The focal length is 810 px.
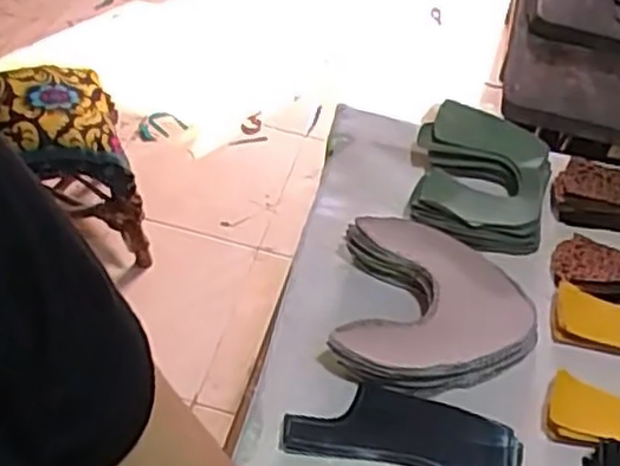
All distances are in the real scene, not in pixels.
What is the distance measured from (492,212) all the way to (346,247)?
15.0cm

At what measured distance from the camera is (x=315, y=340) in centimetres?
74.8

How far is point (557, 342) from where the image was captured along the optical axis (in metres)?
0.76

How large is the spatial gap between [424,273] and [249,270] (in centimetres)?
113.3

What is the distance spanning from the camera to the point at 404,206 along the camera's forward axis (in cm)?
84.0

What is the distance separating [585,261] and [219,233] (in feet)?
3.90

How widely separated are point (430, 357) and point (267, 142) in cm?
145.8

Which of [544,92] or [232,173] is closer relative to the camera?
[544,92]

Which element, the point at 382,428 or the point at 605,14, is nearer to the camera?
the point at 382,428

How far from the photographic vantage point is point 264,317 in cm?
176.9

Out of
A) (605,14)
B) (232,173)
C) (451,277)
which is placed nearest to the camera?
(451,277)

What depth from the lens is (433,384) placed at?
2.249 feet

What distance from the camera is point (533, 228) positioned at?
0.81 metres

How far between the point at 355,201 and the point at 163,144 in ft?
4.16

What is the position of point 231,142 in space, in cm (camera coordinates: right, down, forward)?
(-20.4, -23.5, 209.7)

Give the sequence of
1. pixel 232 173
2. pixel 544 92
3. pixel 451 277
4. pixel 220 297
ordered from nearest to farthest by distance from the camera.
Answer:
pixel 451 277, pixel 544 92, pixel 220 297, pixel 232 173

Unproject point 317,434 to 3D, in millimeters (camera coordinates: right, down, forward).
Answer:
(6, 163, 660)

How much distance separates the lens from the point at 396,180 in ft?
2.89

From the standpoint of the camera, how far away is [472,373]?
0.69m

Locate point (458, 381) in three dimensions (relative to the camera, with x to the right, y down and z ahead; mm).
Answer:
(126, 126, 693)

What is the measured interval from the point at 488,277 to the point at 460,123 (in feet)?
0.69

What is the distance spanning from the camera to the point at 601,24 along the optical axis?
45.47 inches

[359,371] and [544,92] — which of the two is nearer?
[359,371]
